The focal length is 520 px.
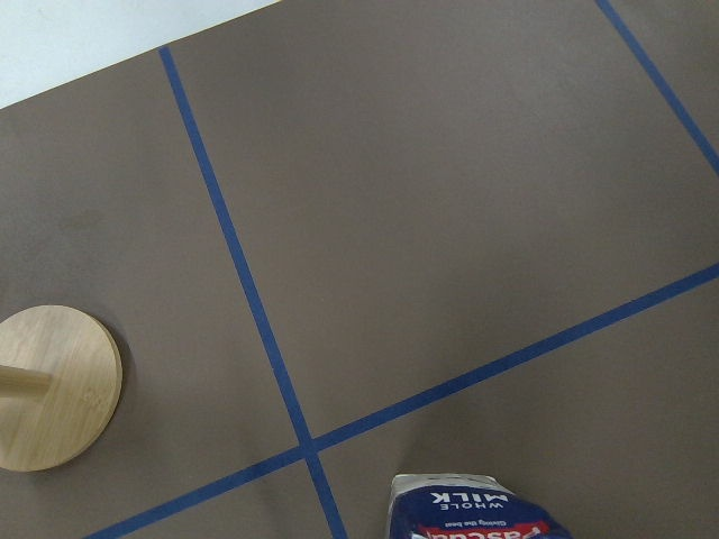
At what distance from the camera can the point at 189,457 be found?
0.40 meters

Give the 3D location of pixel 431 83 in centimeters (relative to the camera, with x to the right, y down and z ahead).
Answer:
(6.6, -17.2, 47.7)

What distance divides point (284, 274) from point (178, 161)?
0.15 meters

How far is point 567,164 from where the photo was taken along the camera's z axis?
1.464 ft

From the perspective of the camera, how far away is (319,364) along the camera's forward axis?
412mm

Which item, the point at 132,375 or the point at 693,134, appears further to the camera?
the point at 693,134

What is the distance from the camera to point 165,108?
1.596ft

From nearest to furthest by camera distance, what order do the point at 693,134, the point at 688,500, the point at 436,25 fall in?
the point at 688,500, the point at 693,134, the point at 436,25

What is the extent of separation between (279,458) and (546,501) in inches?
7.77

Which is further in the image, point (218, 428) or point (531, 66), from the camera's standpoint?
point (531, 66)

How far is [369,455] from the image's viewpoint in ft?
1.28

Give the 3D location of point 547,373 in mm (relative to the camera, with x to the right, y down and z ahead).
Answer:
(143, 77, 400)

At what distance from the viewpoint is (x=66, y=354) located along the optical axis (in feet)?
1.35

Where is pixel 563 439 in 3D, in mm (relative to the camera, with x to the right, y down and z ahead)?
(150, 124, 386)

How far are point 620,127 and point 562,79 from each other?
68 mm

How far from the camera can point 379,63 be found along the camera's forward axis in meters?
0.49

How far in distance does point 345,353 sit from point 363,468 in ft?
0.28

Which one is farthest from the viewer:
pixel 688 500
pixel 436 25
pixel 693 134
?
pixel 436 25

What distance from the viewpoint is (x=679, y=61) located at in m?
0.47

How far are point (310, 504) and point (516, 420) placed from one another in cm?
16.5

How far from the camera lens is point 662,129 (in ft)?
1.48

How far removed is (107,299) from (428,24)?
383 millimetres

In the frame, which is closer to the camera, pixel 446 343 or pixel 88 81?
pixel 446 343
